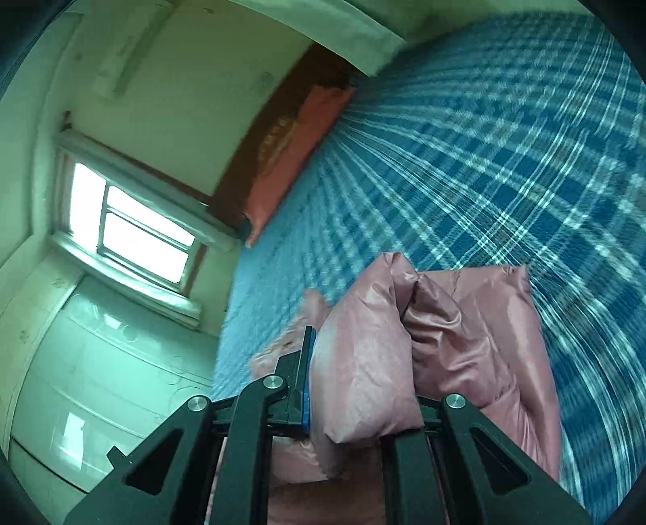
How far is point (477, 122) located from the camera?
22.5 cm

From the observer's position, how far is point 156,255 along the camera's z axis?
2042 mm

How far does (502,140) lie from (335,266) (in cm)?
30.1

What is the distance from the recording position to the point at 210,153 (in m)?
1.51

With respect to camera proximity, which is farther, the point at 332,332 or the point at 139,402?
the point at 139,402

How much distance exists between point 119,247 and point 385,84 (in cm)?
270.2

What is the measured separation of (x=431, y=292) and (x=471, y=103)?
0.32m

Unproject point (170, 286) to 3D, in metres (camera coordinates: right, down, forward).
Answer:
(-1.572, 0.179, 2.189)

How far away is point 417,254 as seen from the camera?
9.73 inches

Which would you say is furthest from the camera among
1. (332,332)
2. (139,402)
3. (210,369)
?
(210,369)

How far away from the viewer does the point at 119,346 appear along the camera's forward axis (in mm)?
1630

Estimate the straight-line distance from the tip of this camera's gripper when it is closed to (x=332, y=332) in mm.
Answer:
40

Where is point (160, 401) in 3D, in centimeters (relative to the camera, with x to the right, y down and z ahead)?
(-140.9, 114.9, 156.0)

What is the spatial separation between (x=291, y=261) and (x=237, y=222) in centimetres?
129.2

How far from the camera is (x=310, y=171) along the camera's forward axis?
87.8cm

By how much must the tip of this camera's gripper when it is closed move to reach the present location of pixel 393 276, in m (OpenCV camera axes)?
(0.030, -0.033, -0.024)

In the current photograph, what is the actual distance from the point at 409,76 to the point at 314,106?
77.0 cm

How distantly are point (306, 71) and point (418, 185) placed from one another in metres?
1.49

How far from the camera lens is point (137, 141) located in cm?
130.6

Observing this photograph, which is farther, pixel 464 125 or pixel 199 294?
pixel 199 294

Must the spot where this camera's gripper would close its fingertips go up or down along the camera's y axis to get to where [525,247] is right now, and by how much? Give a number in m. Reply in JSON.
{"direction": "up", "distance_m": 0.053}

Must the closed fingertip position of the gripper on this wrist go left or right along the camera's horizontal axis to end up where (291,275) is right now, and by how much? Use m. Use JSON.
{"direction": "left", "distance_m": 0.075}

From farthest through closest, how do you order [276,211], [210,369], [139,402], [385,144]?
[210,369], [139,402], [276,211], [385,144]

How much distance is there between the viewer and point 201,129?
1394mm

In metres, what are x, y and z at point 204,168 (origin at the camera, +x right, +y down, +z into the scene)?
(-0.882, -0.741, 1.560)

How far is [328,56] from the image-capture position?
1.14m

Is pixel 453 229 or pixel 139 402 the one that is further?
pixel 139 402
